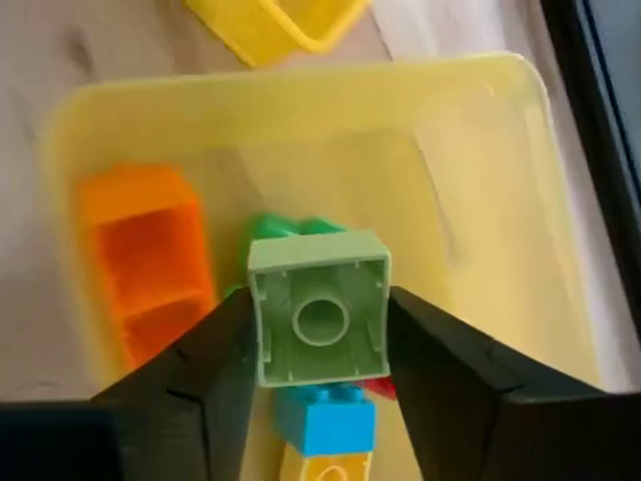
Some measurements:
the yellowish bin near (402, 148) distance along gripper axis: 13.6 centimeters
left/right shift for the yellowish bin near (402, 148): 5.0 centimeters to the right
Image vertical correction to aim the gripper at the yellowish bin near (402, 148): up
